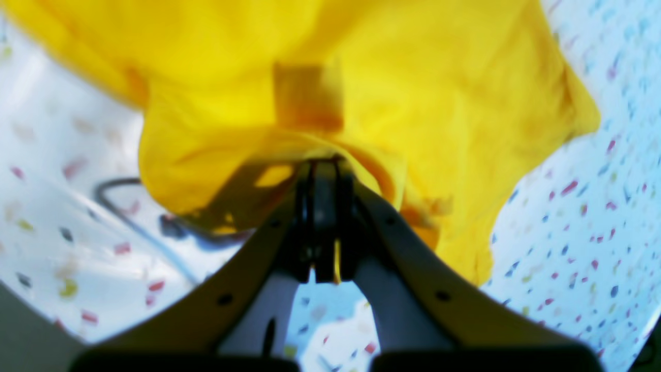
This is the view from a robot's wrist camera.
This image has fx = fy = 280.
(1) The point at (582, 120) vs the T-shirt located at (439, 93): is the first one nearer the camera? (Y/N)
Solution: N
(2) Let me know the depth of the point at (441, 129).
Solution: 7.2 in
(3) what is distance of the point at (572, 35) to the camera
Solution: 9.4 in
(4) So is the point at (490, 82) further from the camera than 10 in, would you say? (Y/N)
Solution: N
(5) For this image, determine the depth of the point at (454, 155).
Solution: 7.4 in
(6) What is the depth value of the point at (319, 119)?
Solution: 6.6 in
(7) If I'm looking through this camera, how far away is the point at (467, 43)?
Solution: 6.9 in
